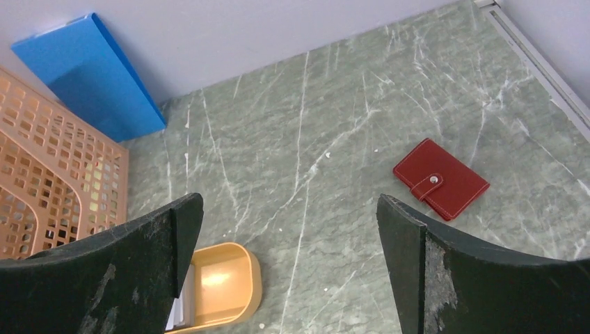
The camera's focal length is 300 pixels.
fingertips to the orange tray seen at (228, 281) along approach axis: 7.0 cm
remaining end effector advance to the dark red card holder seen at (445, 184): 15.8 cm
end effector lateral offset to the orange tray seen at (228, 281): 9.9 cm left
